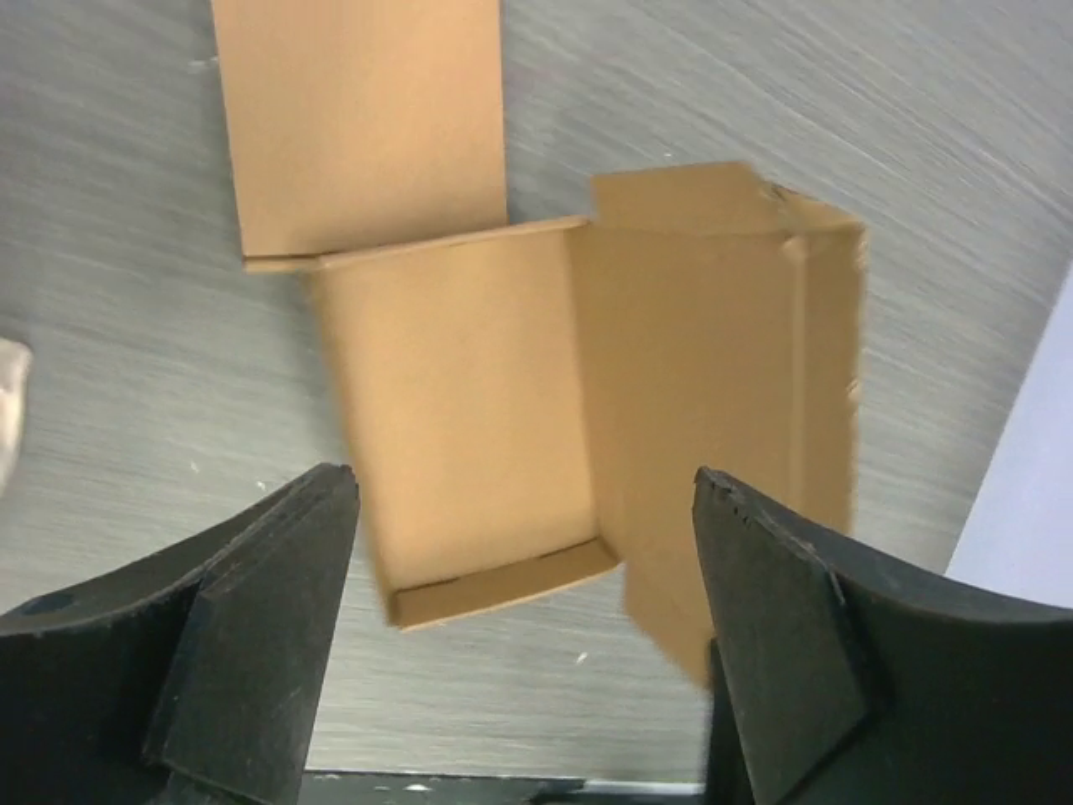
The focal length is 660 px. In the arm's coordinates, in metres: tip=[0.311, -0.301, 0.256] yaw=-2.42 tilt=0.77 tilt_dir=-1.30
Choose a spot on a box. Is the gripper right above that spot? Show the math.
Box: pixel (542, 378)
Going straight down, the gripper lands at: (364, 362)
Error right in the image ≈ 0.100 m
Error up in the image ≈ -0.013 m
Image right, in the arm's axes = (cos(yaw), sin(yaw)) = (cos(-2.42), sin(-2.42)) = (-0.751, -0.661)
Image up, in the arm's axes = (-sin(yaw), cos(yaw)) = (0.661, -0.751)
Move = error right × image right + error up × image up = 0.100 × (-0.751, -0.661) + (-0.013) × (0.661, -0.751) = (-0.084, -0.056) m
Goal = tip + move = (0.311, -0.301) + (-0.084, -0.056) = (0.227, -0.357) m
Distance to move = √((-0.084)² + (-0.056)²) = 0.101 m
Lined up (within 0.02 m)? 0.101 ≥ 0.02, so no
